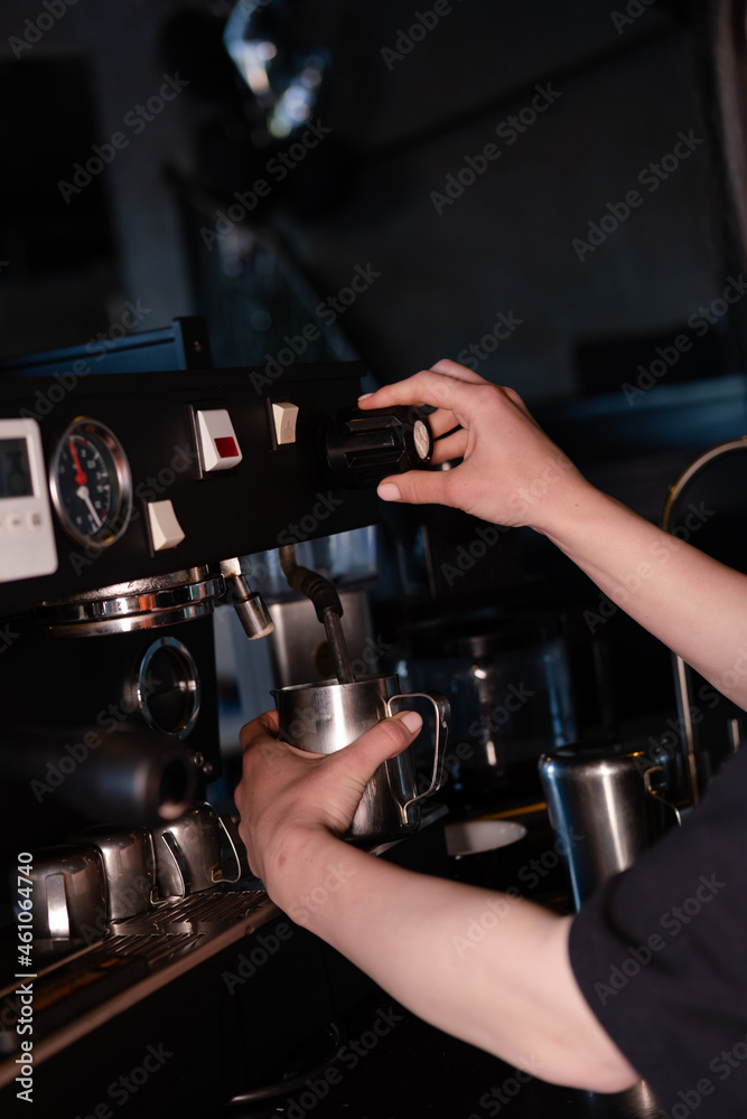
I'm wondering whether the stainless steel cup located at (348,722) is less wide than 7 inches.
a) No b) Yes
b)
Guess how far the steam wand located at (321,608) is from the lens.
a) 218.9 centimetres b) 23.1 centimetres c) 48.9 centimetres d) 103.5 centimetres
d)
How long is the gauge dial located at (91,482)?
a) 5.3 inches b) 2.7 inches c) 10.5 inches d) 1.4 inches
b)
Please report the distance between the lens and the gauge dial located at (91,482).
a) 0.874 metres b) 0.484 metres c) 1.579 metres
a)
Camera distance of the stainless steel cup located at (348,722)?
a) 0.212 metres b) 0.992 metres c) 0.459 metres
b)
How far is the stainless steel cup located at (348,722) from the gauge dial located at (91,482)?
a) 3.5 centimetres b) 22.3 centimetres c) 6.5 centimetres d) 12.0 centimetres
b)
